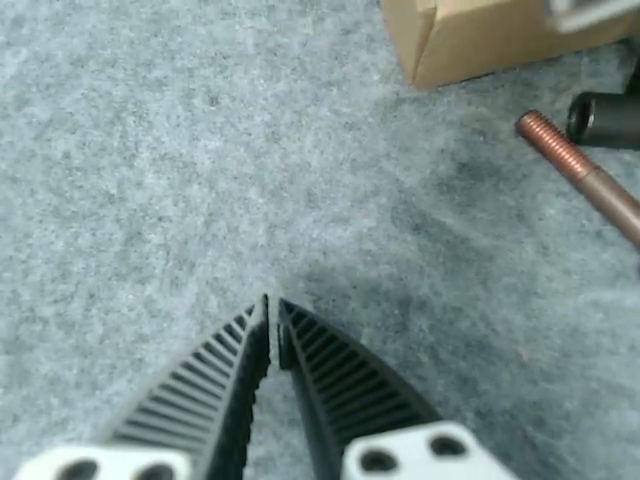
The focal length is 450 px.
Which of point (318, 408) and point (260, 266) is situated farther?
point (260, 266)

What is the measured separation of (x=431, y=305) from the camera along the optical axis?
149mm

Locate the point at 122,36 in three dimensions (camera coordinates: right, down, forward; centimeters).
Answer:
(-8.2, -8.6, 18.9)

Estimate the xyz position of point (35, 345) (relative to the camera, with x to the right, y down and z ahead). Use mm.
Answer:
(-99, 35, 158)

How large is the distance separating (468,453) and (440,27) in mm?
123

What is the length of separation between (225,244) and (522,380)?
0.108 metres

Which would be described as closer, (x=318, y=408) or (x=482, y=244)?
(x=318, y=408)

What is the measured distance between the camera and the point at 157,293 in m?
0.159

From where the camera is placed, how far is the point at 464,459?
72 mm

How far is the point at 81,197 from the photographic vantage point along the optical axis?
0.171 metres

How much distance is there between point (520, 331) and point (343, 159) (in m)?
0.084

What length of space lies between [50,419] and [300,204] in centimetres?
11.1

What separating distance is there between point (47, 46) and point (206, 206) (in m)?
0.106

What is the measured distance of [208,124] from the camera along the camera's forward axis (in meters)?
0.174

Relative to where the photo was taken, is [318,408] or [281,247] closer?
[318,408]

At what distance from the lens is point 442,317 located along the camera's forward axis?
0.486 ft

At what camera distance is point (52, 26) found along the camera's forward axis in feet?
0.638

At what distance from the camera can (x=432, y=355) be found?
14.5 cm

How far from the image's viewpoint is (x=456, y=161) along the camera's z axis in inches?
6.35

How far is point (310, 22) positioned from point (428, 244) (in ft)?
0.333

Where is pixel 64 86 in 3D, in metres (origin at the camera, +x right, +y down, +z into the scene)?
(-0.104, -0.064, 0.185)
